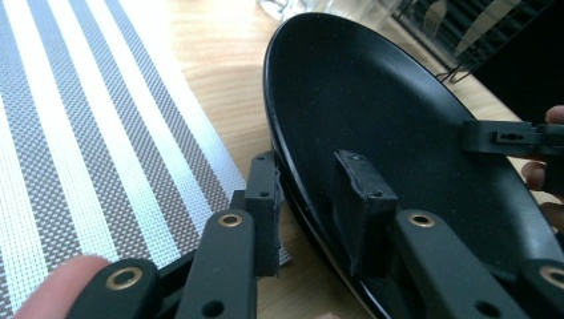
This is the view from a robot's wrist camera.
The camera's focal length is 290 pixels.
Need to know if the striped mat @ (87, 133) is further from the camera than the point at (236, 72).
No
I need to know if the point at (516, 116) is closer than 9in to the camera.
No
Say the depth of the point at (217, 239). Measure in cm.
6.3cm
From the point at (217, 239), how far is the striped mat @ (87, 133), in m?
0.122m
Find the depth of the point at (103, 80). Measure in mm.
169mm
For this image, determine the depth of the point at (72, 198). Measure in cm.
12.5cm
